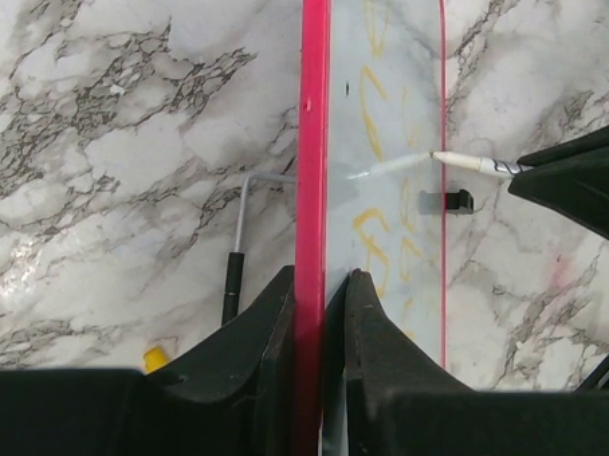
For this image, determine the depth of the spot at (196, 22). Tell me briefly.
34 centimetres or so.
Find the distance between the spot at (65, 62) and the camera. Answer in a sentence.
The depth is 32 centimetres.
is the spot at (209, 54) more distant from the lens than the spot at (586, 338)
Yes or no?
No
